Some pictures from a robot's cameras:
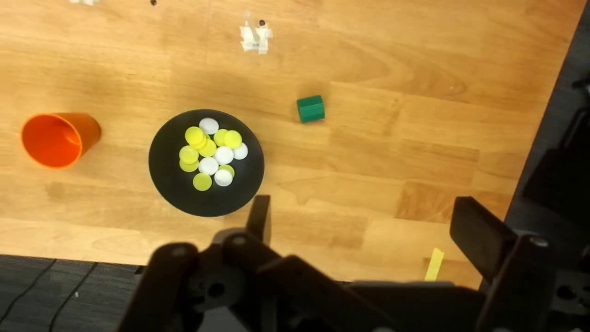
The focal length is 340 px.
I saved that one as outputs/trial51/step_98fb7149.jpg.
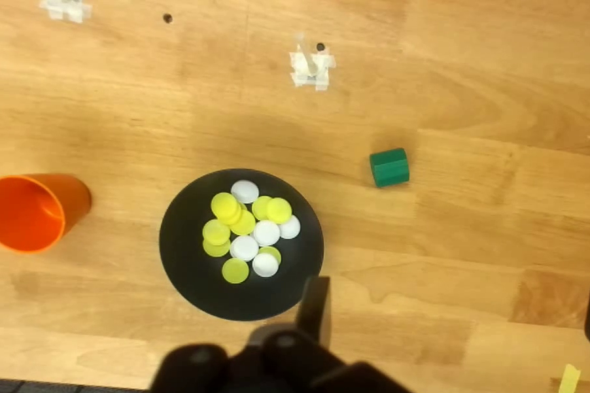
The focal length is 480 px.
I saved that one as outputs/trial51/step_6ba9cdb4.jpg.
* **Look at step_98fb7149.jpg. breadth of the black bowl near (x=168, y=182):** 17.1 cm
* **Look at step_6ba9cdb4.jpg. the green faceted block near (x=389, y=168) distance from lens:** 52.3 cm
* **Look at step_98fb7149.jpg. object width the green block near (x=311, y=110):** 4.1 cm
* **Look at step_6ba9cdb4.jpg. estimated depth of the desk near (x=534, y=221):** 59.8 cm
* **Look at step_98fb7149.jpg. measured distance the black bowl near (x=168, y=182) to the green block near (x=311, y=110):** 25.1 cm
